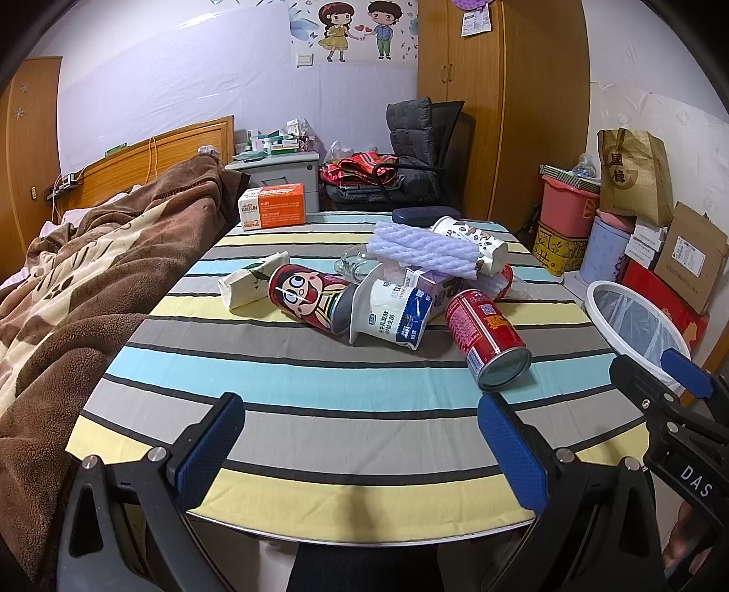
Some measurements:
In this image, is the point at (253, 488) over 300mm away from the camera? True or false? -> False.
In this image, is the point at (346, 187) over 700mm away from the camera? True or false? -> True.
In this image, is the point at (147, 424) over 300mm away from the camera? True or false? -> False.
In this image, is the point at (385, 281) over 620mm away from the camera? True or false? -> False.
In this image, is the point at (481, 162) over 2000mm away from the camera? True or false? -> False.
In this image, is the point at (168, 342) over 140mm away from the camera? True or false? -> True.
